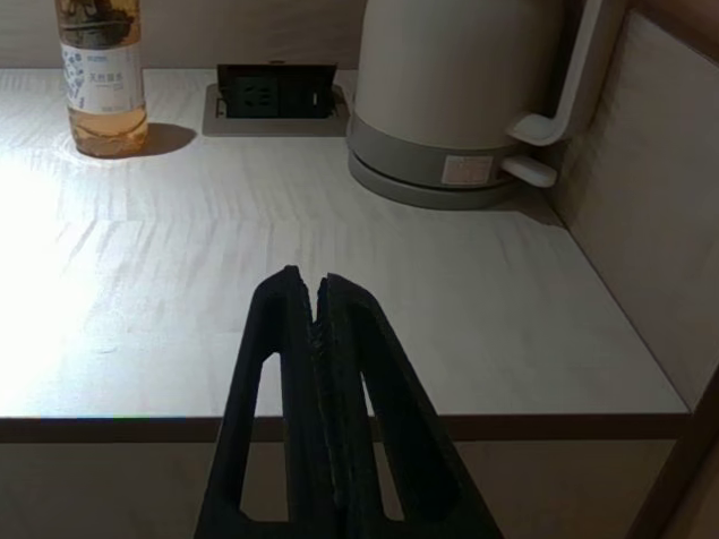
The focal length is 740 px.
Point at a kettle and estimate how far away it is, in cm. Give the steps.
Pixel: (467, 13)
Opposite edges: (362, 31), (598, 91)
Size in the image = √((598 - 362)² + (91 - 31)²) = 244 px
True size ≈ 17.0 cm
Depth = focal length × true size / size in the image = 740 × 17.0 / 244 = 51.6 cm
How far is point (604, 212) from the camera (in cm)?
47.7
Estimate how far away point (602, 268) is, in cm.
47.9
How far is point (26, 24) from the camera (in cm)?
75.7
